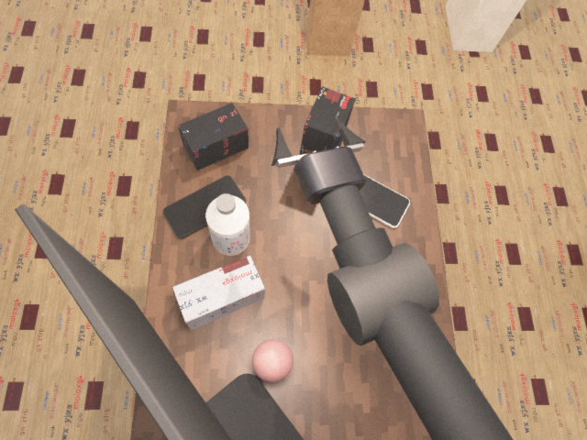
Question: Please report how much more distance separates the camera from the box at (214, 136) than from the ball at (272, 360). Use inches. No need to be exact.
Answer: 5

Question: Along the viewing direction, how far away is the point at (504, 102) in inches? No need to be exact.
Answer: 82

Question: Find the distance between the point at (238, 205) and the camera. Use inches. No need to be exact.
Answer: 29

